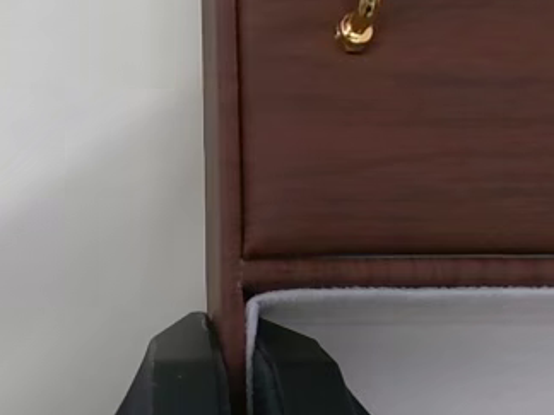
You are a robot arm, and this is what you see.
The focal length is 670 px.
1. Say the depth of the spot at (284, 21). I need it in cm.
~9.5 cm
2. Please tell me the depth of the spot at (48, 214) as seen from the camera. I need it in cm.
~13.1 cm
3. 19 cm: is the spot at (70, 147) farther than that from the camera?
Nope
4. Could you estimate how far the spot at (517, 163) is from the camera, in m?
~0.095 m
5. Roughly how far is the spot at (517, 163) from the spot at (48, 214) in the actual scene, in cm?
~8.6 cm
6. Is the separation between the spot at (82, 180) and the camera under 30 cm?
Yep
